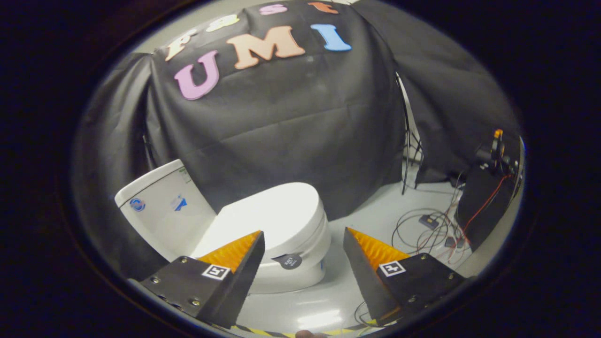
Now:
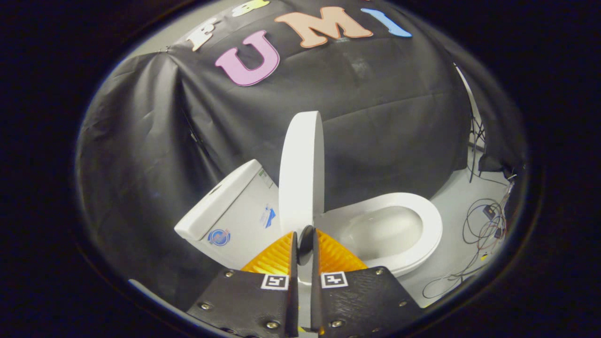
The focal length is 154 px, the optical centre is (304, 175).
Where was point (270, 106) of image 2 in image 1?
[203, 118]
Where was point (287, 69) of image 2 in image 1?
[222, 87]
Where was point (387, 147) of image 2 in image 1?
[296, 157]
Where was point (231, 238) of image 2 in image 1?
[145, 208]
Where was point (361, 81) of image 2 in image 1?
[278, 98]
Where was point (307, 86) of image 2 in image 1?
[233, 102]
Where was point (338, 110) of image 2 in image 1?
[254, 123]
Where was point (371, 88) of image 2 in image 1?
[285, 104]
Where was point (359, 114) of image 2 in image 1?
[271, 127]
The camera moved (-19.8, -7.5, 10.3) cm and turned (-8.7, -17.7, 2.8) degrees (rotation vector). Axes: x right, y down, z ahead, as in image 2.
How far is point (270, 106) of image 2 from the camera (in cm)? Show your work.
Same point in image 1: (203, 118)
Lens distortion: too large to triangulate
Depth ~ 63.9 cm
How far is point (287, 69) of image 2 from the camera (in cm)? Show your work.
Same point in image 1: (222, 87)
Lens distortion: too large to triangulate
Depth ~ 53.1 cm
